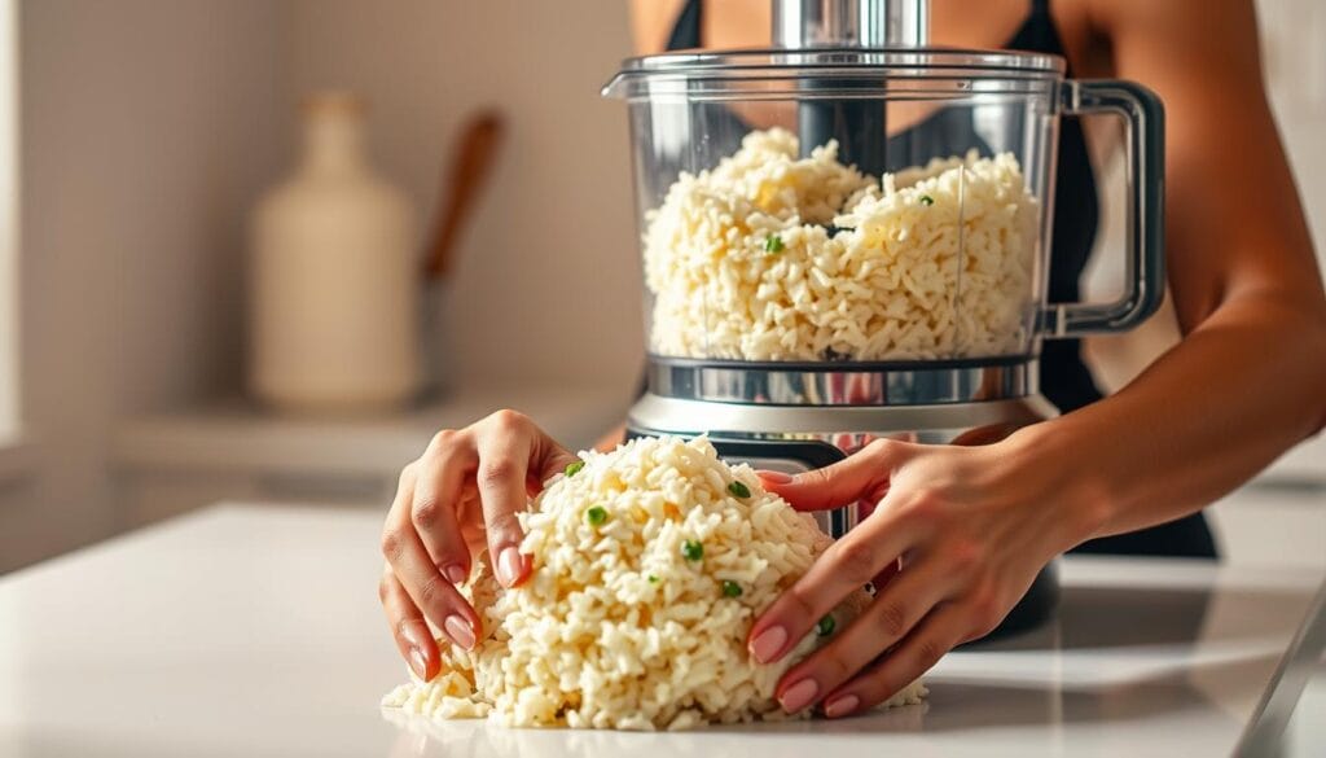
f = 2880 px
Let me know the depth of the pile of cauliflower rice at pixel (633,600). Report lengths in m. 1.157 meters.
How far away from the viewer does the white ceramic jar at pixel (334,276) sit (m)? 2.685 meters.
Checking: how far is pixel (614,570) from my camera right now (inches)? 46.0 inches.
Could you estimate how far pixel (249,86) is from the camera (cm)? 293.2 centimeters.
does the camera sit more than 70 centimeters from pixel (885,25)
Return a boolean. True
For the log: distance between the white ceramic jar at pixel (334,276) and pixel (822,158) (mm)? 1394 millimeters.
